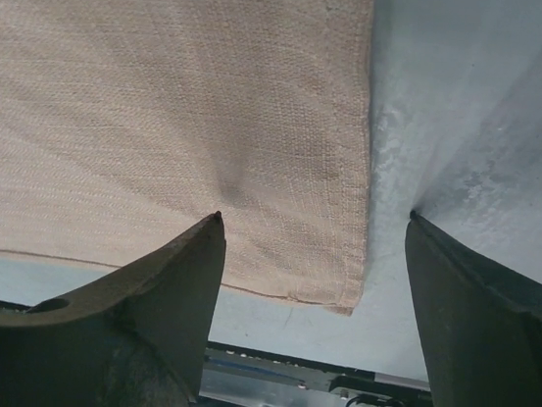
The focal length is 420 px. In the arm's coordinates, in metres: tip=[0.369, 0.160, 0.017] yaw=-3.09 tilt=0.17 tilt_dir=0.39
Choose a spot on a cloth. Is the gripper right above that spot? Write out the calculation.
Cloth: at (134, 69)
Going straight down, the gripper lands at: (316, 210)
Gap right in the image: about -0.047 m
Gap up in the image: about 0.059 m
Image right, in the arm's axes = (cos(yaw), sin(yaw)) = (cos(-3.09), sin(-3.09)) = (-0.999, -0.052)
Image up, in the arm's axes = (-sin(yaw), cos(yaw)) = (0.052, -0.999)
Move = gap right * image right + gap up * image up = -0.047 * (-0.999, -0.052) + 0.059 * (0.052, -0.999) = (0.050, -0.056) m
Target = tip + move = (0.369, 0.160) + (0.050, -0.056) = (0.419, 0.104) m
Length of the move = sqrt(0.050^2 + (-0.056)^2) = 0.075 m
Lined up (within 0.02 m)? 0.075 >= 0.02, so no
